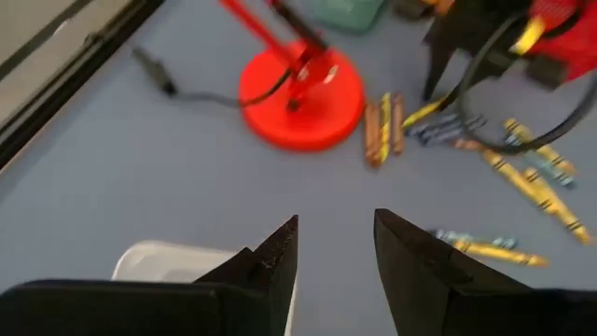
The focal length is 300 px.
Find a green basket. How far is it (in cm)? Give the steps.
Location: (359, 15)
Endpoints: (315, 15), (376, 15)
Size in the image = 376 − 315 = 61 px
Real size ≈ 8.2 cm
Distance = focal length × real size / size in the image = 300 × 8.2 / 61 = 40.3 cm
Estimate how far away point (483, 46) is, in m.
0.263
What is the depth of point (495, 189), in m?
0.332
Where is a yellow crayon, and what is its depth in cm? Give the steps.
Location: (483, 250)
Endpoints: (453, 243), (548, 263)
Size in the image = √((548 − 453)² + (263 − 243)²) = 97 px
Real size ≈ 9.7 cm
Distance = focal length × real size / size in the image = 300 × 9.7 / 97 = 30.0 cm
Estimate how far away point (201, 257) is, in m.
0.230
